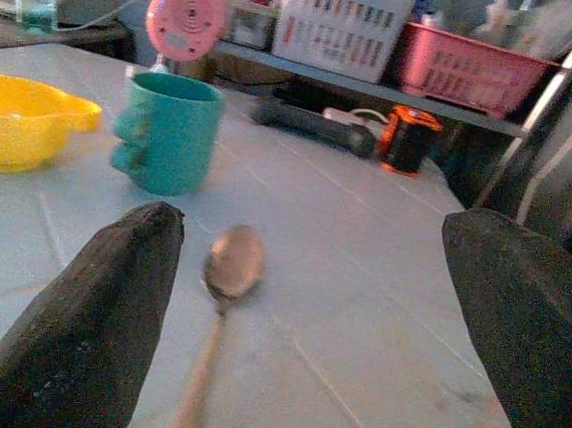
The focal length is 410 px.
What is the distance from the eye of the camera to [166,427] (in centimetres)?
18.3

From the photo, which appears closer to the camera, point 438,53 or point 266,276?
point 266,276

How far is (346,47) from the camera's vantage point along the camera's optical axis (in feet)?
2.413

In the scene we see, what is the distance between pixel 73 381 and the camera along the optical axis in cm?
5.5

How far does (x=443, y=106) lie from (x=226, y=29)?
17.27 inches

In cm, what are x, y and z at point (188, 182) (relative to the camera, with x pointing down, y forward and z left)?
(-2.7, 34.7, 8.5)

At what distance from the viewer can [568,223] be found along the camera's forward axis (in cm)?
68.9

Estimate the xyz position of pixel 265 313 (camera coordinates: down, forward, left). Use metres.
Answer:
(0.064, 0.265, 0.013)

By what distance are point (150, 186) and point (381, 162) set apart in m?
0.378

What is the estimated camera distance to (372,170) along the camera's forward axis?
1.891 ft

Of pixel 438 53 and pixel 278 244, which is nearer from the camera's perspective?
pixel 278 244

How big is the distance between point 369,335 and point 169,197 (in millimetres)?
197

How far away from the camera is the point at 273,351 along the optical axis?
24.0 centimetres

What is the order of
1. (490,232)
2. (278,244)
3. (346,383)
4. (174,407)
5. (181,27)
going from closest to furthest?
(490,232)
(174,407)
(346,383)
(278,244)
(181,27)

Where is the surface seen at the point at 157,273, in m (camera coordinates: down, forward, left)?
(0.012, 0.083, 0.026)

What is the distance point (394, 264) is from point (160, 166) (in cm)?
21.9

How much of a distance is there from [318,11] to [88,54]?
1.431 ft

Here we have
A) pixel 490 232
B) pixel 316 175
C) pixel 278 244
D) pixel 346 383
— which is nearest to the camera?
pixel 490 232

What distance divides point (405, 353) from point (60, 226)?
0.251 m

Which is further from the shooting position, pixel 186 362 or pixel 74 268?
pixel 186 362

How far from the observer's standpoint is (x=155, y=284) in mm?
81

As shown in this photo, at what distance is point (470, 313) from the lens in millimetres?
90

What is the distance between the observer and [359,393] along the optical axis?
232mm
